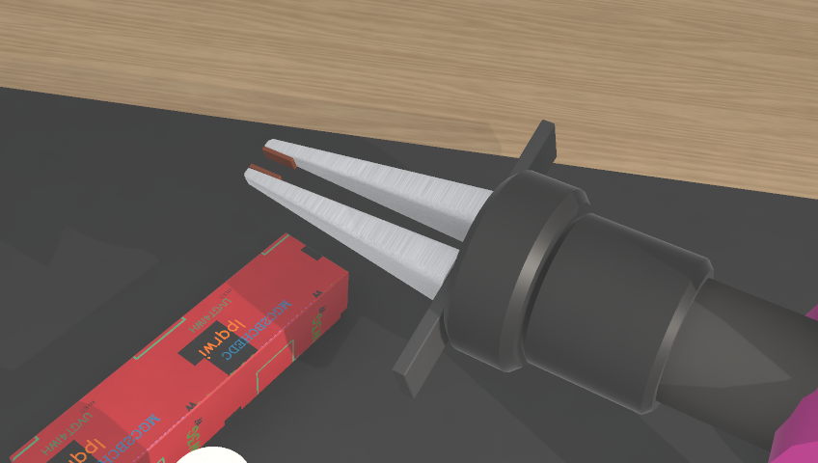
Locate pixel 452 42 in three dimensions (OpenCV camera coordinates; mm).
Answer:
(91, -391, 2104)

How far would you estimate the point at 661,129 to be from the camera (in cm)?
195.4

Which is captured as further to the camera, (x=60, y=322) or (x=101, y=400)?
(x=60, y=322)

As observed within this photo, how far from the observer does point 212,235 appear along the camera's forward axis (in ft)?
2.123

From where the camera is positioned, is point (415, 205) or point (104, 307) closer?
point (415, 205)

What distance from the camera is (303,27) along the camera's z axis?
210.5 cm

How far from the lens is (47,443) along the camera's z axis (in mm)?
494

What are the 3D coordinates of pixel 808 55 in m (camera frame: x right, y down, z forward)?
(0.851, -0.375, 2.163)

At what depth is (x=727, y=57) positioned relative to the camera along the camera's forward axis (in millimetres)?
2137

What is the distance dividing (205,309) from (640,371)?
0.283m

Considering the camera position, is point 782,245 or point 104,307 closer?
point 104,307

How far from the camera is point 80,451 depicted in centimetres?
49.2

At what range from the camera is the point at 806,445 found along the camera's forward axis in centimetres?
31.6

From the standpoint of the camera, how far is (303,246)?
0.596 meters

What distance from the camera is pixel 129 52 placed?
200.5 centimetres

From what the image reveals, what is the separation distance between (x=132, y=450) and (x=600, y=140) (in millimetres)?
1535

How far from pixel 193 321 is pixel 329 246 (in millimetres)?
124

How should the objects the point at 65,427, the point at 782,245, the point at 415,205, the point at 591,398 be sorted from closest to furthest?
the point at 415,205, the point at 65,427, the point at 591,398, the point at 782,245

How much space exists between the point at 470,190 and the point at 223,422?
0.735ft

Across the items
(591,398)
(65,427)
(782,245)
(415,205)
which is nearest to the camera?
(415,205)

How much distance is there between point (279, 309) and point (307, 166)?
14.6 cm

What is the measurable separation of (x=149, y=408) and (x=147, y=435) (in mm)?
16

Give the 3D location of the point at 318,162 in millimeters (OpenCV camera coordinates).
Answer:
(-38, -29, 431)
